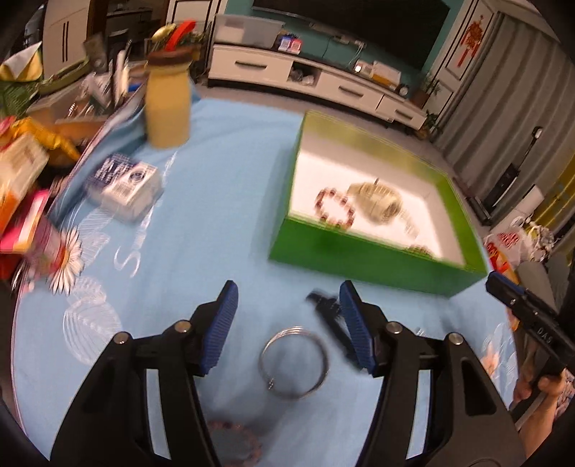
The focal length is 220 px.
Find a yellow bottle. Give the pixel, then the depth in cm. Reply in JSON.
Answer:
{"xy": [168, 104], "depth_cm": 22.0}

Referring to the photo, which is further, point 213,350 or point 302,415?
point 302,415

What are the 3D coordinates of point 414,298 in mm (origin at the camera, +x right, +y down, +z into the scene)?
(157, 88, 231)

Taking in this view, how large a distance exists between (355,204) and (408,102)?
82.11 inches

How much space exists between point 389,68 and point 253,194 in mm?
2221

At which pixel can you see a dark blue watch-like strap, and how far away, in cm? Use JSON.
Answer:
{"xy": [328, 315], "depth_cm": 17.9}

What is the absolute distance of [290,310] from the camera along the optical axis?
18.8 cm

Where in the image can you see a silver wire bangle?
(293, 362)

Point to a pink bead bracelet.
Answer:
(238, 437)

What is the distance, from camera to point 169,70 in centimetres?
18.5

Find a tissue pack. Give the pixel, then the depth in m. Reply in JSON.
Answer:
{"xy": [124, 190], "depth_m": 0.172}

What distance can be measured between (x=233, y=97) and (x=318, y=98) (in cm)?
71.0

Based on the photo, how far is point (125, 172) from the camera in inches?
7.23

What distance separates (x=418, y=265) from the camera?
0.606 feet

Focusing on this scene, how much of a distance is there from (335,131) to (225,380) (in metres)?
0.33

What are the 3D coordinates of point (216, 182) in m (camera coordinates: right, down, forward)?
(-0.085, -0.054, 0.252)

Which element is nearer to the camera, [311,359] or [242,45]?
[311,359]

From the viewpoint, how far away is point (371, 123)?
1.81 m

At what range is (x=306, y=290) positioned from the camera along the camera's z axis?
0.669ft

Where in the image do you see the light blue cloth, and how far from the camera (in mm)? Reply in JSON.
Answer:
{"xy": [216, 201], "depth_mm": 236}

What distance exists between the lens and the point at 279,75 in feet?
4.54

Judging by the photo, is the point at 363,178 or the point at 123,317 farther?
the point at 363,178

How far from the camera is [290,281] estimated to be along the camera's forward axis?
0.20 meters
